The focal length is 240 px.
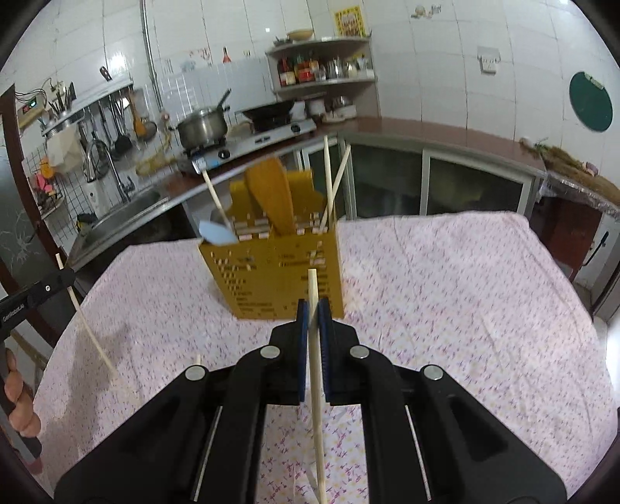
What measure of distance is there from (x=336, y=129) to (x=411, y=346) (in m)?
1.304

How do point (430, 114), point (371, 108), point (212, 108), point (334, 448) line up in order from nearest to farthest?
point (334, 448)
point (212, 108)
point (430, 114)
point (371, 108)

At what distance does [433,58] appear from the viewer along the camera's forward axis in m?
0.986

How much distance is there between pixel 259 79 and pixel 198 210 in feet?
3.680

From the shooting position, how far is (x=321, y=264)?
0.807ft

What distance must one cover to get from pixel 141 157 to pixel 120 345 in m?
1.182

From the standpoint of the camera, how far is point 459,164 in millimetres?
850

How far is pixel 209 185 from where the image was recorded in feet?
0.971

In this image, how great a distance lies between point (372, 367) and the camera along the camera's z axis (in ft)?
0.216

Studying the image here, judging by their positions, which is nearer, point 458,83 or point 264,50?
point 458,83

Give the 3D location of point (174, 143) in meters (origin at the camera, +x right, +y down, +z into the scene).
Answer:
(-0.803, -0.615, 1.167)

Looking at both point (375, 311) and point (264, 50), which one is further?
point (264, 50)

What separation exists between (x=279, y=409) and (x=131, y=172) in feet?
4.503

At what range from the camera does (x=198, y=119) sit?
0.891m

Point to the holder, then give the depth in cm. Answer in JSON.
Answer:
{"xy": [278, 278], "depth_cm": 26.3}

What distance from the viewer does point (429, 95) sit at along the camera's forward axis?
1183 millimetres

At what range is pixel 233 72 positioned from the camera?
3.980 feet

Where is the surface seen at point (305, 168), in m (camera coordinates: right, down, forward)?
(-0.021, -0.407, 1.197)
